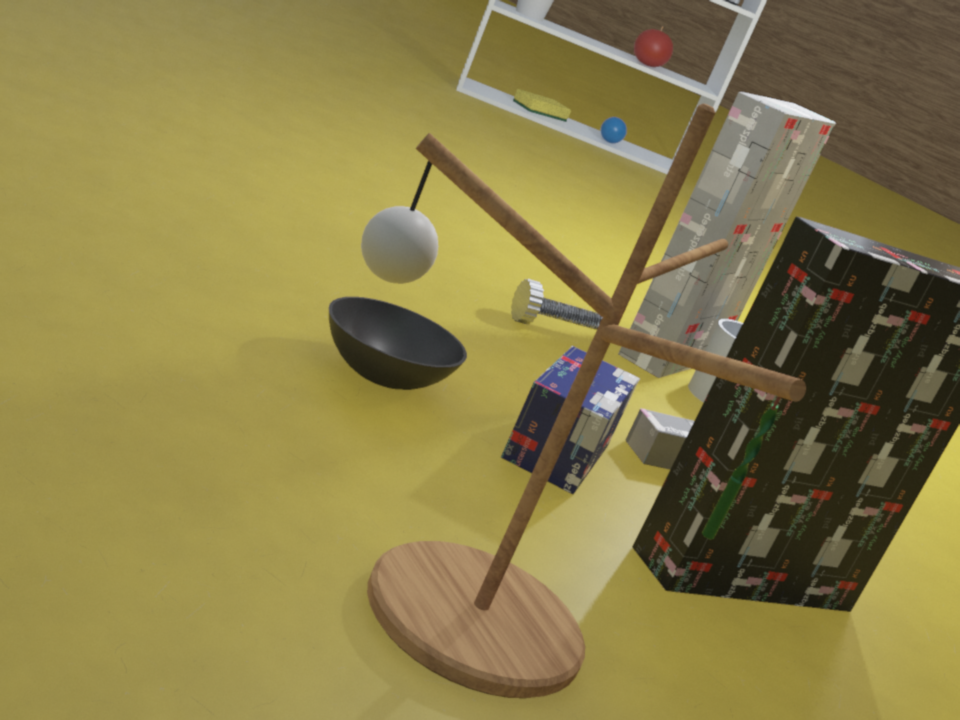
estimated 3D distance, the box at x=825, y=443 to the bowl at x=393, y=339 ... 40.3 centimetres
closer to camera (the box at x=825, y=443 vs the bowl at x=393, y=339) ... the box
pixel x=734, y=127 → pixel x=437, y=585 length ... 70.4 centimetres
